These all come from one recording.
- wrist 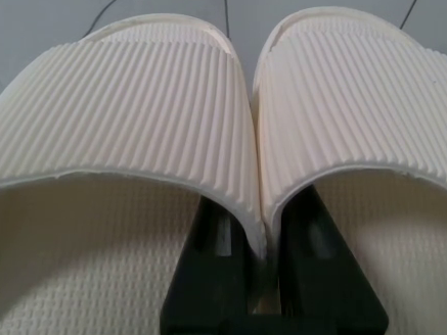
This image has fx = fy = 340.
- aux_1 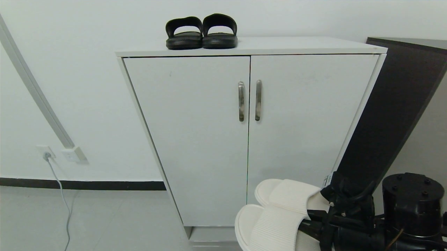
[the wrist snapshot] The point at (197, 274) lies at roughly 73 millimeters from the camera.
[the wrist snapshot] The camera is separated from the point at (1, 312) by 115 millimeters.
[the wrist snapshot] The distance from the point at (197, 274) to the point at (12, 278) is 81 millimeters.
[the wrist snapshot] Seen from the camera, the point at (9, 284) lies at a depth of 117 millimeters.
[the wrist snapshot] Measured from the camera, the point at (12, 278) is 116 millimeters away.
